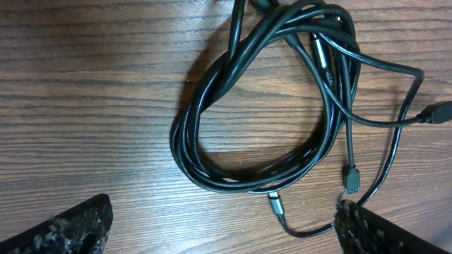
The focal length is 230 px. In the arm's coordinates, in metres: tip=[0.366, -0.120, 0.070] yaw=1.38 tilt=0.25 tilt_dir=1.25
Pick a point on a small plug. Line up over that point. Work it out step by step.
Small plug: pixel (352, 182)
Spot straight below the gripper: (201, 136)
Offset right in the image ≈ 0.148 m
Offset up in the image ≈ -0.078 m
Image right, in the arm's axes = (cos(yaw), sin(yaw)) = (cos(1.38), sin(1.38)) = (0.190, 0.982)
Image up, in the arm's axes = (-sin(yaw), cos(yaw)) = (-0.982, 0.190)
Move = offset right × image right + offset up × image up = 0.148 × (0.190, 0.982) + (-0.078) × (-0.982, 0.190) = (0.105, 0.131) m
Goal = tip + move = (0.366, -0.120) + (0.105, 0.131) = (0.471, 0.011) m
Length of the move = √(0.105² + 0.131²) = 0.168 m
Lined up before the move (within 0.02 m)? 0.168 ≥ 0.02, so no
